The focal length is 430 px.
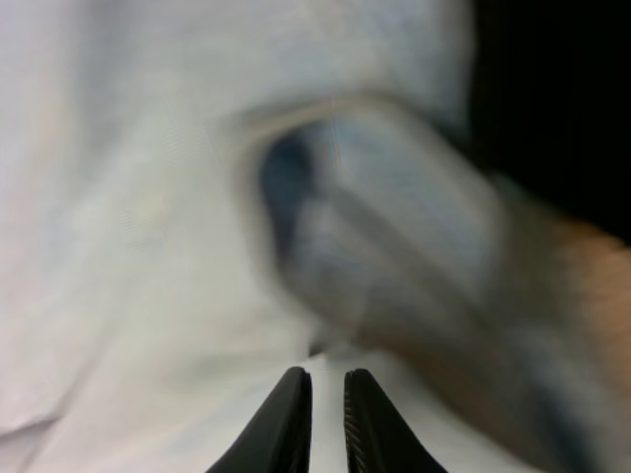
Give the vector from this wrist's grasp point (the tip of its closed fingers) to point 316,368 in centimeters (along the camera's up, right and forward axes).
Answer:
(-0.3, -0.2, 2.6)

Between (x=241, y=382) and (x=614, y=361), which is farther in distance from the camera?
(x=241, y=382)

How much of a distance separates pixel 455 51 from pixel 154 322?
115mm

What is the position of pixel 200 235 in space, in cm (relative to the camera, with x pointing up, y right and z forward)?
(0.0, -3.1, 11.6)

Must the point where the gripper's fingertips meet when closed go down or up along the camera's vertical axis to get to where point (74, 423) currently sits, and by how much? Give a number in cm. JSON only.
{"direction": "down", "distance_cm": 3.9}

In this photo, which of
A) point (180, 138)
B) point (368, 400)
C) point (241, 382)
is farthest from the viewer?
point (241, 382)

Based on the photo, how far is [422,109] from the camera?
3.10 inches

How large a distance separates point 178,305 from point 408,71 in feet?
0.308

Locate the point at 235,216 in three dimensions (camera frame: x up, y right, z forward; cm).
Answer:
(0.5, -2.0, 10.9)

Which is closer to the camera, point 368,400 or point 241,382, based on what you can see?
point 368,400

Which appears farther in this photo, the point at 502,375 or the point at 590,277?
the point at 502,375

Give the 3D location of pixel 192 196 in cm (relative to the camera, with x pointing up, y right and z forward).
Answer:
(1.0, -3.1, 11.0)

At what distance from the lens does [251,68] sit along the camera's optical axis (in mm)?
87

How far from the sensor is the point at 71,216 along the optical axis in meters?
0.127

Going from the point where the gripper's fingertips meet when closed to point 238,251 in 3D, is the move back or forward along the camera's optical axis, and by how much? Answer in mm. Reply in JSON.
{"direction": "forward", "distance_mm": 19}

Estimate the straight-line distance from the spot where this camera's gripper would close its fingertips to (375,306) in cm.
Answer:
2.5

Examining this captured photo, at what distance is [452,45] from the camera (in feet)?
0.233

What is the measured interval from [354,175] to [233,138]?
0.094 ft

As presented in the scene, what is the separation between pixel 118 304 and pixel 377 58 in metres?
0.110

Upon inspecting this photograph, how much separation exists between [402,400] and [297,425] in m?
0.047

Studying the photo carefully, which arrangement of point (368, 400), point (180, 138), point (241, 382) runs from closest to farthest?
point (368, 400)
point (180, 138)
point (241, 382)

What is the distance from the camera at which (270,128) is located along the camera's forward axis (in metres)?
0.093

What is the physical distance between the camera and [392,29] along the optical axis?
74mm

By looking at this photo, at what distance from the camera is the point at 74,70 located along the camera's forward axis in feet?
0.335

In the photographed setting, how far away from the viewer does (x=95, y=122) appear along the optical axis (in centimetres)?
10.7

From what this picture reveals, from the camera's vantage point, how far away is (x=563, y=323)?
0.288ft

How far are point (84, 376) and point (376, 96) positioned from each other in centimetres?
14.4
